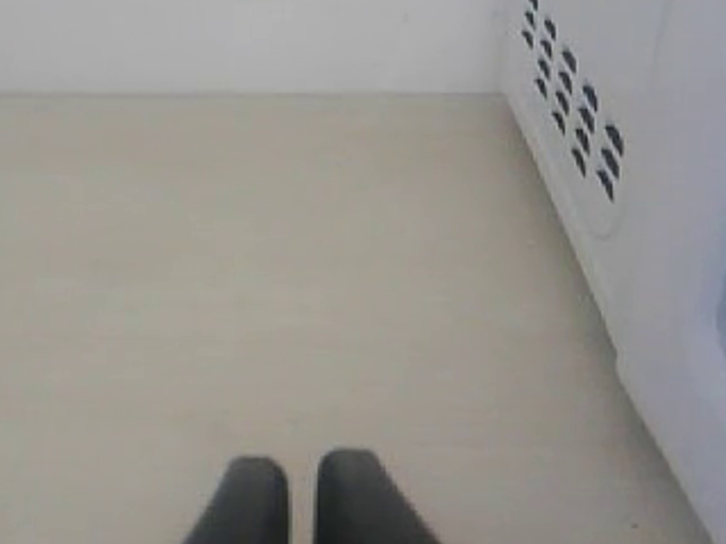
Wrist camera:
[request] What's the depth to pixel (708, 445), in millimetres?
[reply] Around 349 mm.
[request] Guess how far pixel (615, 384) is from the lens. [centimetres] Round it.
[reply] Around 43 cm.
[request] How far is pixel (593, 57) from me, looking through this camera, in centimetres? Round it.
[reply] Around 47 cm.
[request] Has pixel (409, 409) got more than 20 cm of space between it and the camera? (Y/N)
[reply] Y.
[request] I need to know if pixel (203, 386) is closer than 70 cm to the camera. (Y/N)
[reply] Y.
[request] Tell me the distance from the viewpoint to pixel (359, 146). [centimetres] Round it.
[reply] Around 60 cm.
